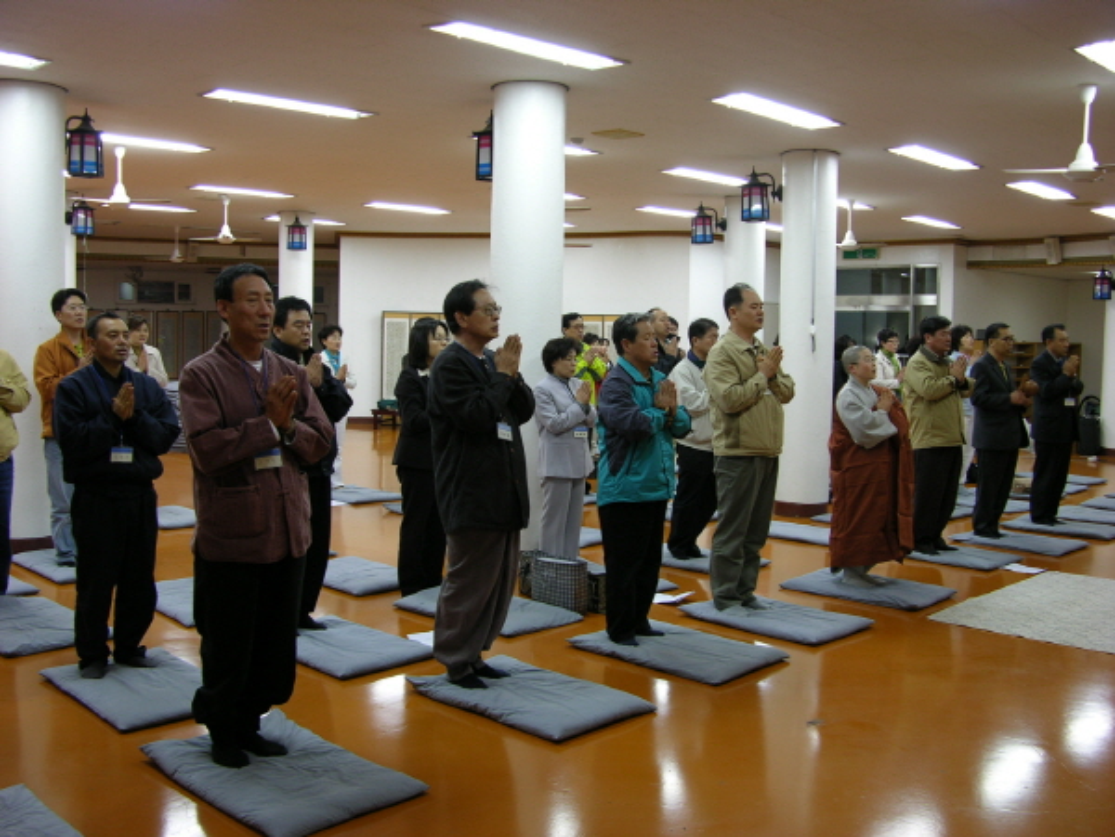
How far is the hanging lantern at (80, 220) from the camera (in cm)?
1092.2
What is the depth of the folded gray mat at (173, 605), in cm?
553.1
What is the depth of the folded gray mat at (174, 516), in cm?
798.8
